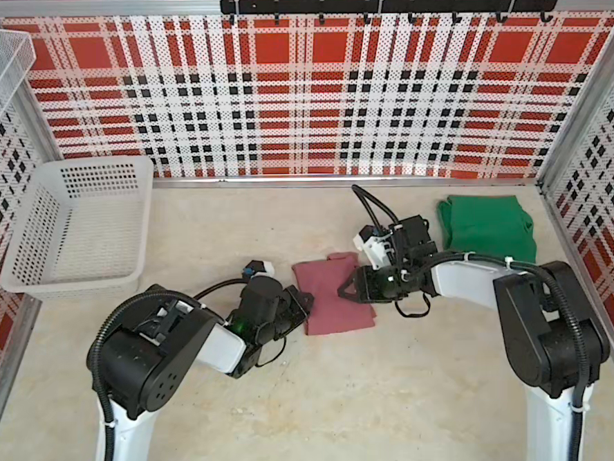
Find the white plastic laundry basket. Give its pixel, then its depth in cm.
(80, 227), 115.0 cm
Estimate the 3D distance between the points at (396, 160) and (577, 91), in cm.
41.2
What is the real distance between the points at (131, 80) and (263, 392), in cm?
68.6
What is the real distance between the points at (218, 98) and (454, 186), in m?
0.616
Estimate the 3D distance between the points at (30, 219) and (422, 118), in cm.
88.2
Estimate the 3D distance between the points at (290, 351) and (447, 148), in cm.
63.7
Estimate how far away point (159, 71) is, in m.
1.052
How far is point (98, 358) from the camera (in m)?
0.538
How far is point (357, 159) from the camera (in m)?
1.268
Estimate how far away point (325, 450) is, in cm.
85.1
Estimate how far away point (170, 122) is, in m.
1.157
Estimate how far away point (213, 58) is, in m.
1.030
